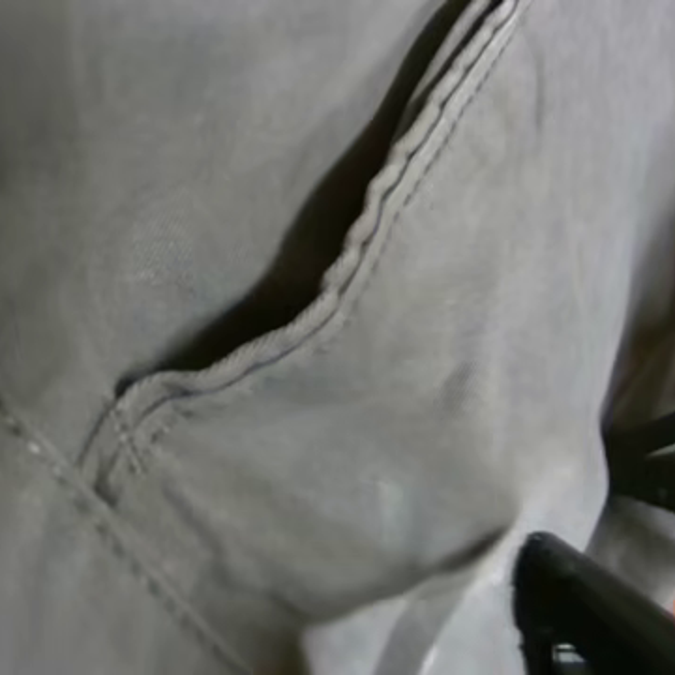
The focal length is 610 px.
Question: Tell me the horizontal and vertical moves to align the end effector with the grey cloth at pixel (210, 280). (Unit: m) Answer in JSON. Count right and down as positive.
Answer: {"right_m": -0.018, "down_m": -0.034}

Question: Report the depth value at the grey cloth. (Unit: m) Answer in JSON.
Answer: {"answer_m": 0.109}

